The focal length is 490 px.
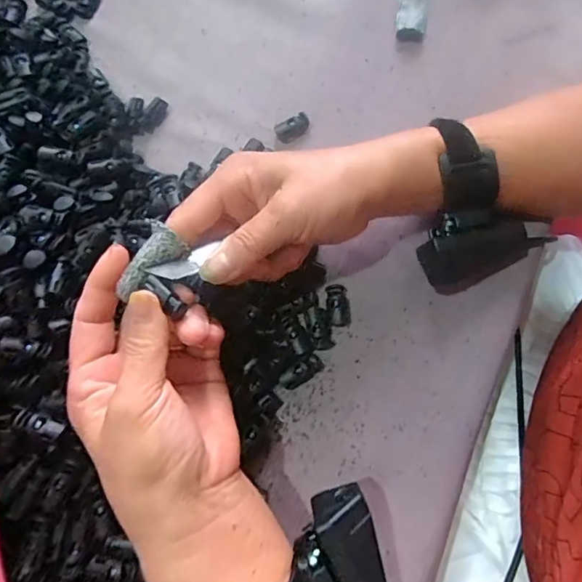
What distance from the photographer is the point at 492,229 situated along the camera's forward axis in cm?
30.2

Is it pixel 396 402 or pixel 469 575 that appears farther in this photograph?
pixel 469 575

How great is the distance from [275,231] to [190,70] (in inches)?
8.24

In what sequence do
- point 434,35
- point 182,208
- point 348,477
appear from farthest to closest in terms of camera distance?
1. point 434,35
2. point 348,477
3. point 182,208

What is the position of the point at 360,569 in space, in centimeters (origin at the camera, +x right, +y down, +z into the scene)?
(4.0, 14.6, 29.1)

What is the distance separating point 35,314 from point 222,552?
7.28 inches

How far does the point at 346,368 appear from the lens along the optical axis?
0.346 metres

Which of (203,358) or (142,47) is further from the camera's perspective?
(142,47)

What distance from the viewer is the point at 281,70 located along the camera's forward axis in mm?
384

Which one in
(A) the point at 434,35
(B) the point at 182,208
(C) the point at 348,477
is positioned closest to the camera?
(B) the point at 182,208

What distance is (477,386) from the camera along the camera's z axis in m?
0.332

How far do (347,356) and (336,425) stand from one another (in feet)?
0.144

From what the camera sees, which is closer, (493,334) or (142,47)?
(493,334)

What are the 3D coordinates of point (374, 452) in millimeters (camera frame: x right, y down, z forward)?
(57, 101, 336)

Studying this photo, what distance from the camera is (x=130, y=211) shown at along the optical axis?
361 mm

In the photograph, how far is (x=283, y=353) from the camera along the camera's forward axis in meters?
0.346

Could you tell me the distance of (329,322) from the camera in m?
0.345

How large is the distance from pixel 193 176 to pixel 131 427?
7.20 inches

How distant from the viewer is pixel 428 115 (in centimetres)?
37.1

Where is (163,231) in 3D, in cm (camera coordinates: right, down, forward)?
(-6.8, -3.4, 27.9)

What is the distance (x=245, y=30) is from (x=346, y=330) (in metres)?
0.260

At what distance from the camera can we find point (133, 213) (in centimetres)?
35.8

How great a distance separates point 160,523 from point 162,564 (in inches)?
0.73
